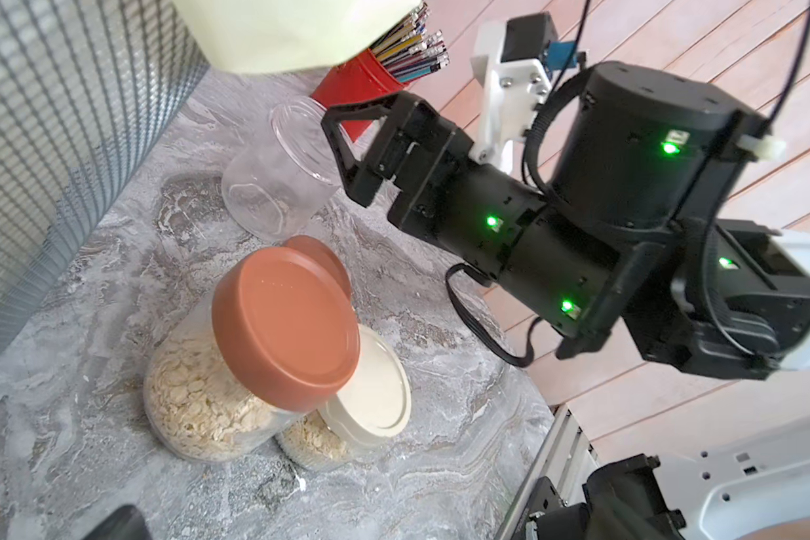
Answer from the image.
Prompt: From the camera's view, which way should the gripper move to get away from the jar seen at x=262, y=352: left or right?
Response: right

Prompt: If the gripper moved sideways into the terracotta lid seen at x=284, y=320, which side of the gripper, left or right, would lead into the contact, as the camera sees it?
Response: left

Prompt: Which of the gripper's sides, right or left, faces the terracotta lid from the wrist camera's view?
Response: left

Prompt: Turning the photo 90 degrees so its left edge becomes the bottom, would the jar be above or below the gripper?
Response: below

